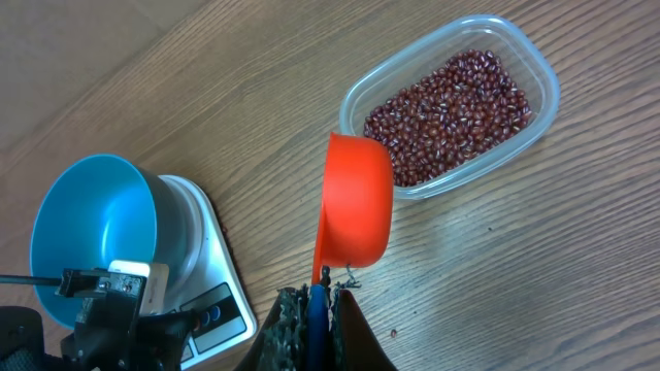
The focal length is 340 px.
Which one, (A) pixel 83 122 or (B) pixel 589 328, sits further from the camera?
(A) pixel 83 122

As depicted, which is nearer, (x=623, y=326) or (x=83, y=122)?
(x=623, y=326)

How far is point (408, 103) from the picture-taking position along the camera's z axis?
30.5 centimetres

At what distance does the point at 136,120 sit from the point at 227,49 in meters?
0.167

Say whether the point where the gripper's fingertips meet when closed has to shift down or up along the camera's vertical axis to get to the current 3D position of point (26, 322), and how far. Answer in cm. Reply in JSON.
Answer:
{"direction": "down", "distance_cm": 4.4}

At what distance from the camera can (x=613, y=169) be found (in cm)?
28.0

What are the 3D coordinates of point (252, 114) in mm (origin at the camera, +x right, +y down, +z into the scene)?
(-92, -84, 409)

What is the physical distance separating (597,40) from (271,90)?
33.0cm

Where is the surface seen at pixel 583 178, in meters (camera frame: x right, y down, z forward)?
(0.220, -0.004, 0.286)

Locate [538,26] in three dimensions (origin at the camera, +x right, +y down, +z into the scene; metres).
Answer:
(0.204, -0.152, 0.319)

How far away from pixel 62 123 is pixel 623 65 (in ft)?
2.360

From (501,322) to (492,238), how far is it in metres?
0.071

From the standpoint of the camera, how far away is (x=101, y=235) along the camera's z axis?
15.33 inches

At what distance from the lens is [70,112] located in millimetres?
524

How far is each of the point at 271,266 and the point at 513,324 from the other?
0.774 feet

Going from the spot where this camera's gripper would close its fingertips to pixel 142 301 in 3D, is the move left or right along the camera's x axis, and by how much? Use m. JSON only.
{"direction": "left", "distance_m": 0.145}

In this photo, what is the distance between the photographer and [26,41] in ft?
1.402

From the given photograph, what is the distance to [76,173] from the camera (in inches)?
13.71

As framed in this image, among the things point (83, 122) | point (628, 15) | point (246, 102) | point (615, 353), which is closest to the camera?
point (615, 353)

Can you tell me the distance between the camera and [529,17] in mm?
324

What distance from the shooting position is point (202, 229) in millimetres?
369

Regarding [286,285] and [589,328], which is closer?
[589,328]

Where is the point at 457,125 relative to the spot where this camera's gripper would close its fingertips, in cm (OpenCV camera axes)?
(11.0, -8.4, 18.6)

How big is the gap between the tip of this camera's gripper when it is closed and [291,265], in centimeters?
27.1

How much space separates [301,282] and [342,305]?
0.933 feet

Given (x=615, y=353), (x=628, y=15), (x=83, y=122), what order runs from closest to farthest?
(x=615, y=353)
(x=628, y=15)
(x=83, y=122)

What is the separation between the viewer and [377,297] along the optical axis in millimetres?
324
